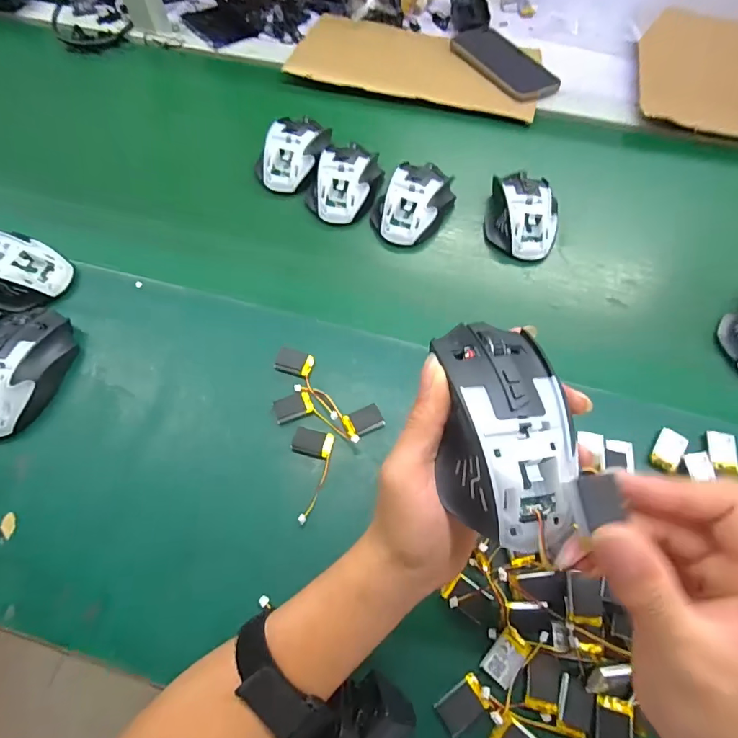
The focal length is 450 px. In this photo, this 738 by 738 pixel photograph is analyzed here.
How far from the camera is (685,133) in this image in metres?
0.574

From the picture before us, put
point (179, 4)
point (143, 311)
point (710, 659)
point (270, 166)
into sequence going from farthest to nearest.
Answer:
1. point (179, 4)
2. point (270, 166)
3. point (143, 311)
4. point (710, 659)

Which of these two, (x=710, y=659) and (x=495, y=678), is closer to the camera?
(x=710, y=659)

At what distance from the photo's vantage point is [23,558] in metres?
0.335

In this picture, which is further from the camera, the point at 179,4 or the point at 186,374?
the point at 179,4

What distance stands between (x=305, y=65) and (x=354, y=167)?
234mm

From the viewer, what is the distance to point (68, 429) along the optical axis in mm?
380

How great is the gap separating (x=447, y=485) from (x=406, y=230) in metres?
0.326

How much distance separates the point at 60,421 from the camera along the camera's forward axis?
15.21 inches

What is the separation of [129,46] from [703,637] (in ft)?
2.999

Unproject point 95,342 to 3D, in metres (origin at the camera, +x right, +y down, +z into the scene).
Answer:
(-0.255, -0.024, 0.422)

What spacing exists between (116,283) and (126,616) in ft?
1.000

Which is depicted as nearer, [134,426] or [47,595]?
[47,595]

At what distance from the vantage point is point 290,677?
9.36 inches

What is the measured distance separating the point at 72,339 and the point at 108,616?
241 mm

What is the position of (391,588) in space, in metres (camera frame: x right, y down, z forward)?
(0.012, 0.113, 0.234)

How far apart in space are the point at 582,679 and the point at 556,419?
7.77 inches

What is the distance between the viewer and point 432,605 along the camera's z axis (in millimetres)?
315

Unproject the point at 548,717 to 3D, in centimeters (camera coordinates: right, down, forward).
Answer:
(11.3, 22.1, 28.7)

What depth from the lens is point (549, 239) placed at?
478 millimetres

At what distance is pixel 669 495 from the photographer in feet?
0.597

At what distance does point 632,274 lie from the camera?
18.75 inches

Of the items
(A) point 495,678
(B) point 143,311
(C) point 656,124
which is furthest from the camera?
(C) point 656,124
